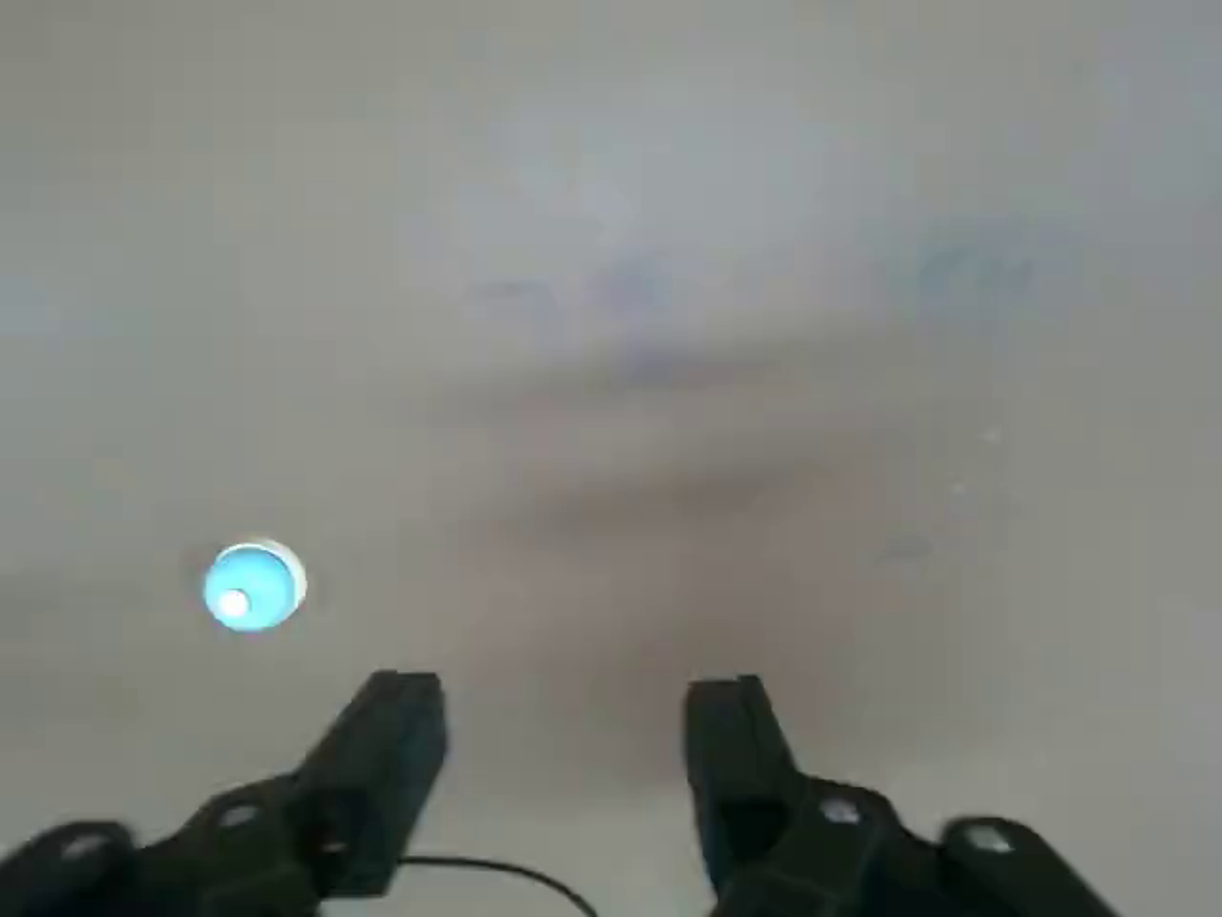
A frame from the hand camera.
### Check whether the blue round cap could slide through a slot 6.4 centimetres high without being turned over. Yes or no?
yes

